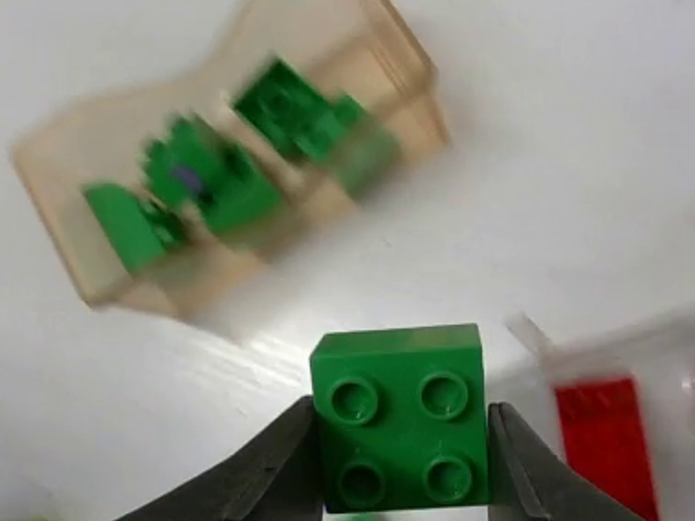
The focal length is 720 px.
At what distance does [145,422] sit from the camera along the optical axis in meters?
0.339

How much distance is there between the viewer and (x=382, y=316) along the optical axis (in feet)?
1.046

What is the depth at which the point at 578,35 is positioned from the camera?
32.2 cm

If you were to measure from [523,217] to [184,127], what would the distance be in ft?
0.492

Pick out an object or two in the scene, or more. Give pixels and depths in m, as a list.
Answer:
- tan tray [382,65]: 0.344 m
- dark green brick [402,415]: 0.130 m

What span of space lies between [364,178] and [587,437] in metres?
0.143

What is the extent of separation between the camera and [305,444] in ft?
0.393

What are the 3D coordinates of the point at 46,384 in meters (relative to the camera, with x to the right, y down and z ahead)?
(-0.143, 0.060, 0.358)

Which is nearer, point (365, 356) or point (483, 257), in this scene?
point (365, 356)

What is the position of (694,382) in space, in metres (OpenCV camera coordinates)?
(0.140, 0.049, 0.275)

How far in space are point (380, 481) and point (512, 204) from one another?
206 mm

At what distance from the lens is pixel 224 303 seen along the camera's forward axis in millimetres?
342

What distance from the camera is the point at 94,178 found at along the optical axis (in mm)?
348

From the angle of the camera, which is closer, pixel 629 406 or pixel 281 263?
pixel 629 406

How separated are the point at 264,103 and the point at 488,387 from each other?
15.8 centimetres

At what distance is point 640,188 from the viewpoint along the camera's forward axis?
0.299 m

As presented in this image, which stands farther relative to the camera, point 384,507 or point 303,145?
point 303,145

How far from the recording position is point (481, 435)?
13.0 cm
